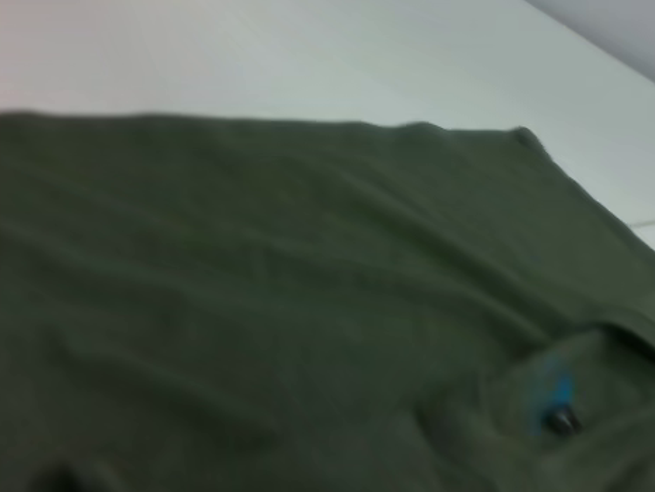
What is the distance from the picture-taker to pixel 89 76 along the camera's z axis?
0.557m

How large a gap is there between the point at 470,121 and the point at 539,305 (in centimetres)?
26.0

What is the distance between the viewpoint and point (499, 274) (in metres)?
0.493

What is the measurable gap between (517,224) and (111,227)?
0.274 meters

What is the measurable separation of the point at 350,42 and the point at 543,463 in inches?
19.09

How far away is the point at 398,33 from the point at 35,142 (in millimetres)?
452

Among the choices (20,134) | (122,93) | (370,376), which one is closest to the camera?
(370,376)

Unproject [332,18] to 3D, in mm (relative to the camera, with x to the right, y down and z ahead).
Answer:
(5, -213, 803)

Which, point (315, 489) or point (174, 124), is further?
point (174, 124)

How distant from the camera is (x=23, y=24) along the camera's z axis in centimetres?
59.2

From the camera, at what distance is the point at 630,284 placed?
0.539m

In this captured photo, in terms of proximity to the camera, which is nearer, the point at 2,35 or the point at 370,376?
the point at 370,376

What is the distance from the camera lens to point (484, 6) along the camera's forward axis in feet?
3.301

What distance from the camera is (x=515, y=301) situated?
0.478 metres

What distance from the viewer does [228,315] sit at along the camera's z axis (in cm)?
40.0

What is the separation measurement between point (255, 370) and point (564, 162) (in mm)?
404

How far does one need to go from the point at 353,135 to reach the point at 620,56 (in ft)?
1.741

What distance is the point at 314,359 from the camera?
1.289 feet

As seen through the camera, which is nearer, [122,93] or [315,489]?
[315,489]

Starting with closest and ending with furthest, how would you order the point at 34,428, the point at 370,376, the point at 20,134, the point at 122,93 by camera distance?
1. the point at 34,428
2. the point at 370,376
3. the point at 20,134
4. the point at 122,93

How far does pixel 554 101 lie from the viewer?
2.634 ft

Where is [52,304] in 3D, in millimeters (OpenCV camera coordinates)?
(-117, 25, 372)

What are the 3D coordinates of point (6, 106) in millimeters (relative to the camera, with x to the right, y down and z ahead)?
(-183, -80, 497)
